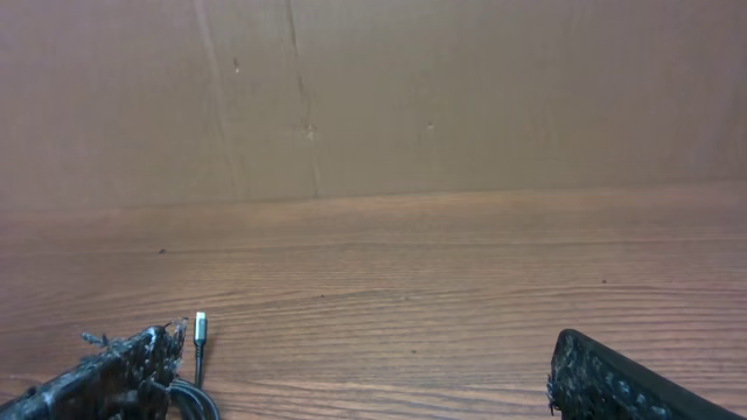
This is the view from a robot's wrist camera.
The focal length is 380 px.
### Sideways adjustment for the silver-tipped plug located at column 200, row 327? Give it in inches. Tell me briefly.
Something like 6.4 inches to the left.

### Does the TCP fall short of the silver-tipped plug located at column 200, row 327 after 5 inches along its heading?
Yep.

